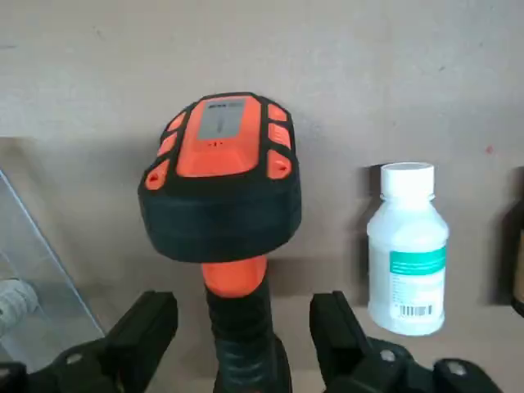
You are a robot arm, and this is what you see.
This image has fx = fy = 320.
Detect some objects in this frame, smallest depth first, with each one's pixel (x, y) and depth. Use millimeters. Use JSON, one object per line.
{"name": "orange black cordless drill", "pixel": [220, 191], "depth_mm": 115}
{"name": "white plastic bottle", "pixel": [408, 237], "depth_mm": 176}
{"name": "white ribbed object", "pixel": [18, 300], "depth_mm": 213}
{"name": "clear plastic container", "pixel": [44, 315], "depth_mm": 231}

